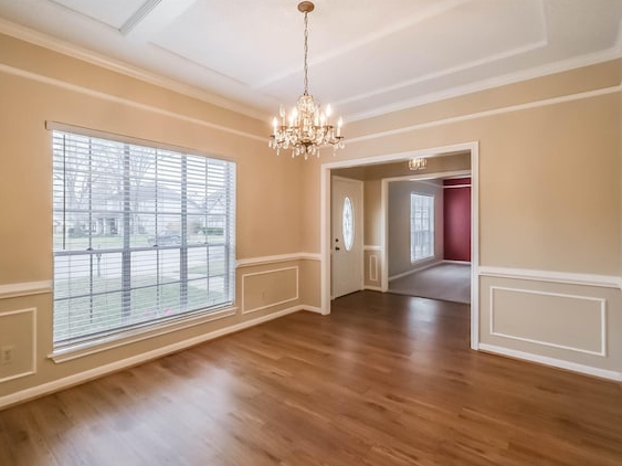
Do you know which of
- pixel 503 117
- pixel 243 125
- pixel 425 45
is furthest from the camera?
pixel 243 125

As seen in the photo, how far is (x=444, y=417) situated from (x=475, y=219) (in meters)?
2.17

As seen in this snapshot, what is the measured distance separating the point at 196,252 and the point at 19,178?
1.75m

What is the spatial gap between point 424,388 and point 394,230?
533 centimetres

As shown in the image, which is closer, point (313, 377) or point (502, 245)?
point (313, 377)

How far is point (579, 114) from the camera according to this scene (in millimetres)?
3085

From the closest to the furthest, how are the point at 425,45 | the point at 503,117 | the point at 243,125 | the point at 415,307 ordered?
the point at 425,45
the point at 503,117
the point at 243,125
the point at 415,307

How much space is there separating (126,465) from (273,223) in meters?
3.26

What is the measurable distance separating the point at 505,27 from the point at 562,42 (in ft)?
2.07

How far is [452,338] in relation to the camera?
395 centimetres

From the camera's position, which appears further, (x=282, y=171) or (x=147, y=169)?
(x=282, y=171)

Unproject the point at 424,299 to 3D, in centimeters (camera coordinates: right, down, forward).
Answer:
(208, 123, 591)

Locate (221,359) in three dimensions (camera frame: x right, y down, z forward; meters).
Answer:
(-0.95, 1.33, 3.26)

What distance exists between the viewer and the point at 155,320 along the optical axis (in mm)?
3309

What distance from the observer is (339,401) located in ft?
8.32

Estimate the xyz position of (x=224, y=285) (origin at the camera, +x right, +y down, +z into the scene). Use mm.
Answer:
(-1136, 688, 4060)

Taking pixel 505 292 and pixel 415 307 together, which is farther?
pixel 415 307

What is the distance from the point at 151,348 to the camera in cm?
325

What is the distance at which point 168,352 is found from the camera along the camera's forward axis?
3375mm

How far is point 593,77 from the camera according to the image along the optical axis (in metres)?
3.03

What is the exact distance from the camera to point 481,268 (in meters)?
3.61

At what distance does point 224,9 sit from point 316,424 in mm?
3085

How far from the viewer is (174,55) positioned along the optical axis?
113 inches
